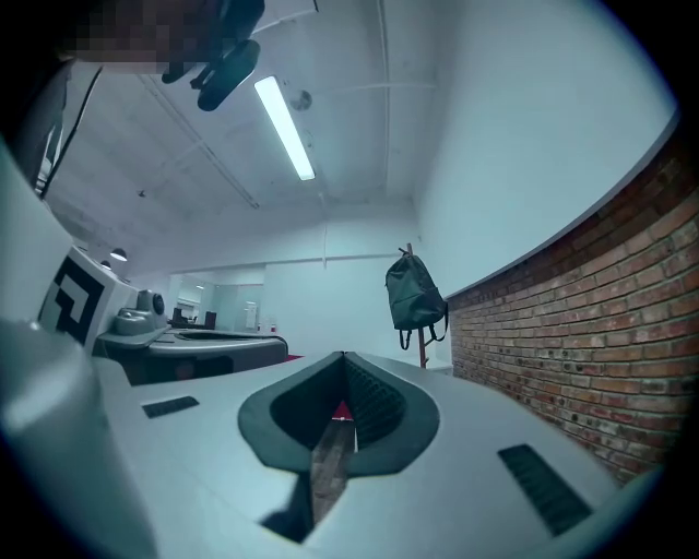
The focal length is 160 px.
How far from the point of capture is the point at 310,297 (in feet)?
7.225

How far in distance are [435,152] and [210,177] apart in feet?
10.735

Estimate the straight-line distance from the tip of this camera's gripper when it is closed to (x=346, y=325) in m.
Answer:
2.019

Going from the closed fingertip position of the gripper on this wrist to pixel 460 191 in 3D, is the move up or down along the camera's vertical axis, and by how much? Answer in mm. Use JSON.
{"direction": "up", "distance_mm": 752}

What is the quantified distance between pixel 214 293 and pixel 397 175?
12.550 ft

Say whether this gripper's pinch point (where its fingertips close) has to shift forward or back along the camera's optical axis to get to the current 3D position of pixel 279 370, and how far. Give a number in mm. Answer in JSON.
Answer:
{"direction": "back", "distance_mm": 35}

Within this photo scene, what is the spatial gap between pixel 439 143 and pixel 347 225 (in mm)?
1593

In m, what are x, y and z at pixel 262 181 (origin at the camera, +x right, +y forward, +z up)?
(-1.401, 2.323, 1.545)

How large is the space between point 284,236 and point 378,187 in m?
1.693

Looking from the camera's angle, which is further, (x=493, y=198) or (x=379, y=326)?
(x=379, y=326)

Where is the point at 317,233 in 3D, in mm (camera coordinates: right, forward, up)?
(-476, 2468, 660)

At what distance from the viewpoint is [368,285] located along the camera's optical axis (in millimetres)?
2167

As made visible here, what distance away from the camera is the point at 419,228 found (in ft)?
7.418

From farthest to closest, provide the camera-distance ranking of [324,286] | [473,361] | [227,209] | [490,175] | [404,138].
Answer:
1. [227,209]
2. [324,286]
3. [404,138]
4. [473,361]
5. [490,175]

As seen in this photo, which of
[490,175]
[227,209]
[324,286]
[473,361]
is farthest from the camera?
[227,209]

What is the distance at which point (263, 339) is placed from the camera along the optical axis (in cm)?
12.8

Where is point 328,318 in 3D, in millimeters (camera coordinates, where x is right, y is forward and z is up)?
(-261, 2094, -546)

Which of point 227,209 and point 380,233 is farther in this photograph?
point 227,209

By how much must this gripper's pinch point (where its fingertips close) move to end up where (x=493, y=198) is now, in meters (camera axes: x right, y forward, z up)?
(0.911, 0.676, 0.541)

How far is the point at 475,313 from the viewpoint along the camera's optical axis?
123.6cm

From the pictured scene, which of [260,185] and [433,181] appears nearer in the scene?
[433,181]

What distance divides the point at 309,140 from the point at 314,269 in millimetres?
1685

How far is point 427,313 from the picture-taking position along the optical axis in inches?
31.14

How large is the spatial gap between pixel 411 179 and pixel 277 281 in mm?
2419

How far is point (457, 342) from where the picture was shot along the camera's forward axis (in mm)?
1552

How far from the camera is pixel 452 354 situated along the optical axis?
163.0 centimetres

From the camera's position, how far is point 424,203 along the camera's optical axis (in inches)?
77.11
